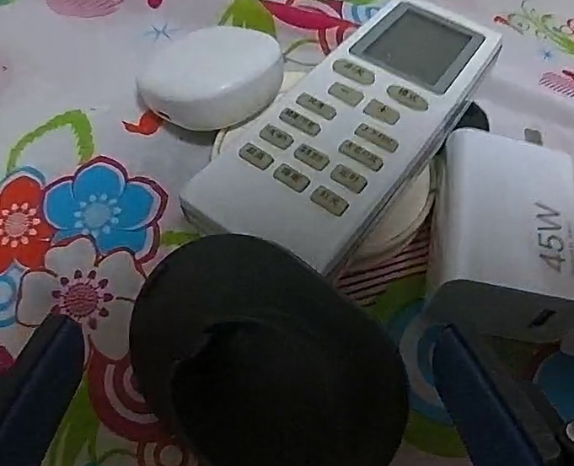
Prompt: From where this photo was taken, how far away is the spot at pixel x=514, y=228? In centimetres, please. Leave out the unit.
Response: 13.4

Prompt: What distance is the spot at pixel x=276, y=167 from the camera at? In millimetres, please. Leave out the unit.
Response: 135

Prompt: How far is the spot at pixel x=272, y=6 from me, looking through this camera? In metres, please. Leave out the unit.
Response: 0.206

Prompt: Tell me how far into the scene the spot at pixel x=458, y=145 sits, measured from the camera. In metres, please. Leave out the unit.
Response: 0.152

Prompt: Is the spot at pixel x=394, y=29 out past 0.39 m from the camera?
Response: Nope

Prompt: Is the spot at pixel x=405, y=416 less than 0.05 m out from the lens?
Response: Nope

